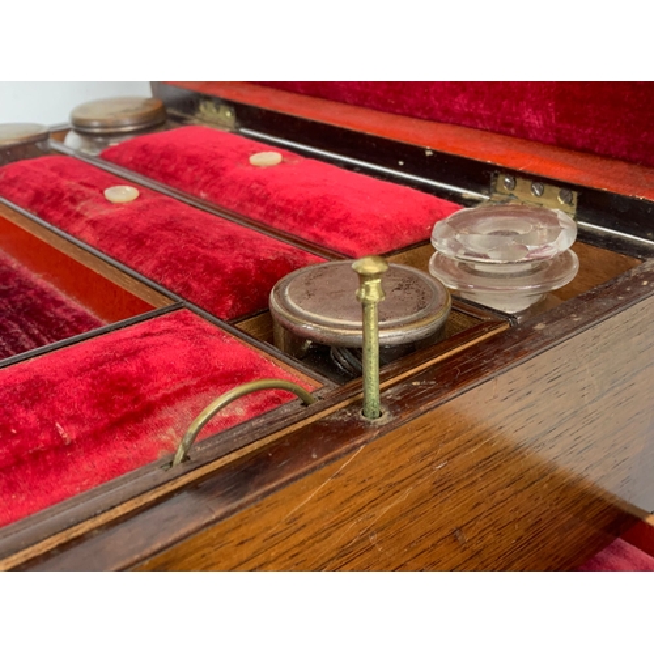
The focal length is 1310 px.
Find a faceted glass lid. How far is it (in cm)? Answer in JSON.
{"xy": [504, 234], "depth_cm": 40.3}
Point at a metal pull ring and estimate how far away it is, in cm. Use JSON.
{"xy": [228, 400], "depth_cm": 29.5}
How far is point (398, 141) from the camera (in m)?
0.504
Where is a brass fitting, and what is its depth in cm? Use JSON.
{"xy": [370, 328], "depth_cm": 30.4}
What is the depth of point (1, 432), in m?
0.327
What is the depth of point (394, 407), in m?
0.323
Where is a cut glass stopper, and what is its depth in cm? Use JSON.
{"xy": [505, 254], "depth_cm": 38.9}
